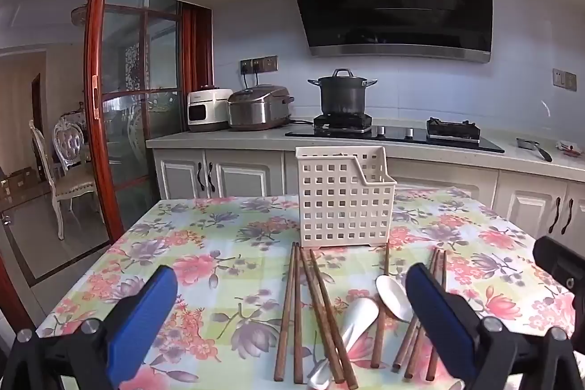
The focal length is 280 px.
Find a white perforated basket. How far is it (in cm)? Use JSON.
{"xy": [346, 189], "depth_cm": 39.3}
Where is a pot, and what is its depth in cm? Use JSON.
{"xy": [341, 92], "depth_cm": 104.3}
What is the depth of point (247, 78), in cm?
159.7
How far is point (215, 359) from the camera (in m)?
0.227
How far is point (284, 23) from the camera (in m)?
1.388
